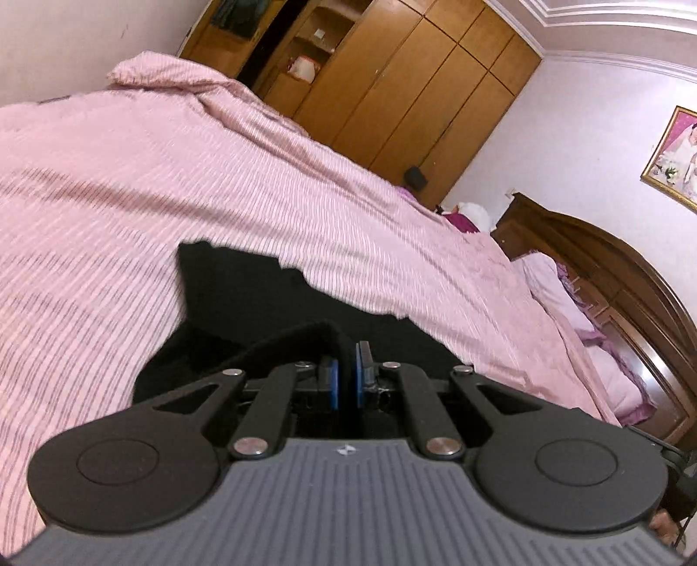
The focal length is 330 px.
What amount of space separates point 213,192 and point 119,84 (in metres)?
0.667

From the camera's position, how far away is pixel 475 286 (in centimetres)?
109.1

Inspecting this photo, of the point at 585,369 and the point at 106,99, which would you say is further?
the point at 585,369

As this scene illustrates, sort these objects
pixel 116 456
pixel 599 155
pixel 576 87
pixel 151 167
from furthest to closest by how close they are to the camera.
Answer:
1. pixel 576 87
2. pixel 599 155
3. pixel 151 167
4. pixel 116 456

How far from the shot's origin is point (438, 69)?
2.450 meters

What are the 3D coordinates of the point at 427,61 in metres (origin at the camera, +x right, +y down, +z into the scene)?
(0.681, -1.911, 2.402)

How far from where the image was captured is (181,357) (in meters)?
0.250

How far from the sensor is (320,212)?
2.466 feet

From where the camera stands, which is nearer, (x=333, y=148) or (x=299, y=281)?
(x=299, y=281)

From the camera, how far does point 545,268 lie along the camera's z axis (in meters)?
1.580

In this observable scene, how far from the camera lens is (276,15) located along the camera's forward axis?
7.129 feet

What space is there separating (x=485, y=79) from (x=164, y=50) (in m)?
3.024

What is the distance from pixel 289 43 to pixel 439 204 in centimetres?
222.1

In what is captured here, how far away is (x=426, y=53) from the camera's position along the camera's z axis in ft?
7.754

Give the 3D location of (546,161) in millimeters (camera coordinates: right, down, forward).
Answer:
(1528, -889, 2110)

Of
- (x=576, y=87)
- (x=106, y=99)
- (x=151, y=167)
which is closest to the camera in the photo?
(x=151, y=167)

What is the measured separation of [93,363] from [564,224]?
2212 millimetres

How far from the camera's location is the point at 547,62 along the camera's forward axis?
7.702ft

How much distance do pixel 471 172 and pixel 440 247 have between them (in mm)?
2068

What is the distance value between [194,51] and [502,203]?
10.472ft

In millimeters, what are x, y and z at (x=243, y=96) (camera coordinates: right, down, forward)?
(-378, -630, 982)

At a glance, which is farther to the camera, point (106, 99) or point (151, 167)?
point (106, 99)

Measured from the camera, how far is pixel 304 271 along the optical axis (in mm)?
512
